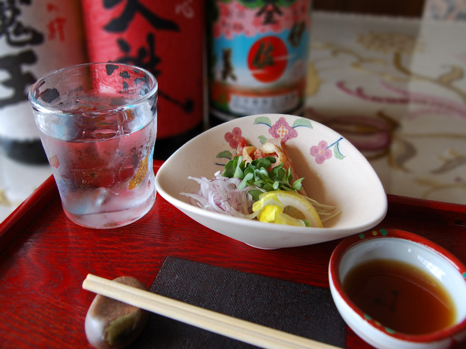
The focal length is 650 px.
Of the white ceramic bowl located at 317,174 and the wooden chopstick located at 200,317, the more remote from the camera is the white ceramic bowl.
Looking through the camera, the lemon slice located at 288,208 is about 15 inches away.
The true length of the drinking glass located at 99,140, not its pixel size, is 4 inches.
The overall length of the white ceramic bowl located at 317,174 works out to 6 inches.
To fit around the drinking glass located at 99,140, the fingers should spread 3 inches.
Looking through the camera, the drinking glass located at 99,140 is about 15 inches away.
